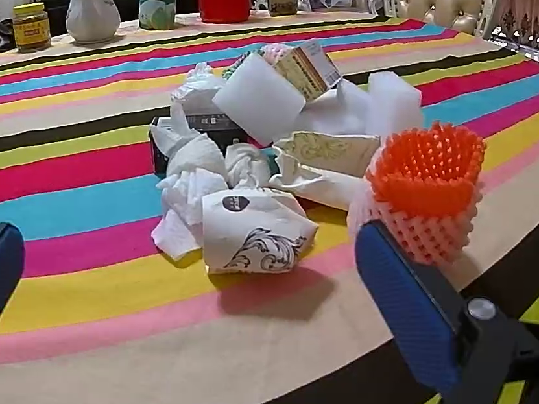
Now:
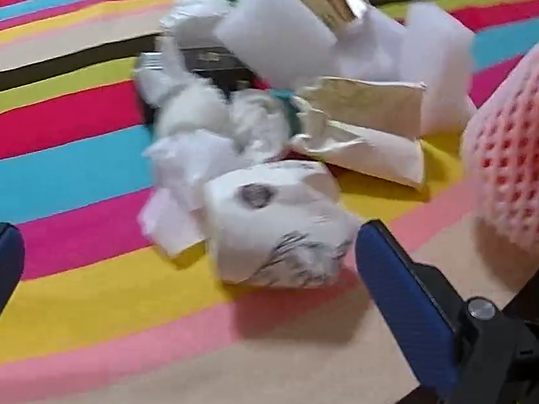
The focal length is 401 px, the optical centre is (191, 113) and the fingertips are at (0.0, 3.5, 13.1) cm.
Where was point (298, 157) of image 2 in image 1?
[273, 189]
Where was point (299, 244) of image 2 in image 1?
[266, 235]
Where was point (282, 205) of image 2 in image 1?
[253, 210]
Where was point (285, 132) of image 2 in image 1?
[266, 174]
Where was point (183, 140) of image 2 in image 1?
[187, 176]
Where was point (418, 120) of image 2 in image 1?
[369, 163]
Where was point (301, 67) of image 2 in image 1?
[279, 125]
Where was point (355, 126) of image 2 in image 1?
[319, 169]
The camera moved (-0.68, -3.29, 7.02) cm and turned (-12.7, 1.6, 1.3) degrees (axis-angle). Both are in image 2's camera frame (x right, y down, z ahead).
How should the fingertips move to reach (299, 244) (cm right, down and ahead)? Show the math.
Match in image 1: (266, 235)
Lens distortion: large, but it mostly cancels out here
Corrected for the turn = (266, 235) rotated by (12.7, -1.6, -1.3) degrees = (253, 141)
Disparity in y = 141 - 244 = -103 px
Pixels from centre = 141 - 113 = 28 px
Depth = (focal length · move down - pixels from centre · move ahead) / disparity = (401 · (-3.29) - 28 · 7.02) / (-103) = (-1319.29 - 196.56) / (-103) = -1515.85 / (-103) = 14.7 cm
Right of the camera ≈ 4.3 cm
Down from the camera ≈ 5.1 cm
From the fingertips = (right, down, depth) - fingertips = (4.3, 5.1, 14.7) - (0.0, 3.5, 13.1) = (4.3, 1.6, 1.6) cm
Is that point where the fingertips would close? no
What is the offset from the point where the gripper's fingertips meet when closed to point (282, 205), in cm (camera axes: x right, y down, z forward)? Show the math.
Match in image 1: (253, 210)
Lens distortion: small
Corrected for the turn = (253, 210) rotated by (12.7, -1.6, -1.3) degrees = (241, 118)
Disparity in y = 118 - 205 = -87 px
Pixels from centre = 118 - 113 = 5 px
Depth = (focal length · move down - pixels from centre · move ahead) / disparity = (401 · (-3.29) - 5 · 7.02) / (-87) = (-1319.29 - 35.1) / (-87) = -1354.39 / (-87) = 15.6 cm
Right of the camera ≈ 3.7 cm
Down from the camera ≈ 3.7 cm
From the fingertips = (right, down, depth) - fingertips = (3.7, 3.7, 15.6) - (0.0, 3.5, 13.1) = (3.7, 0.2, 2.5) cm
Is that point where the fingertips would close? no
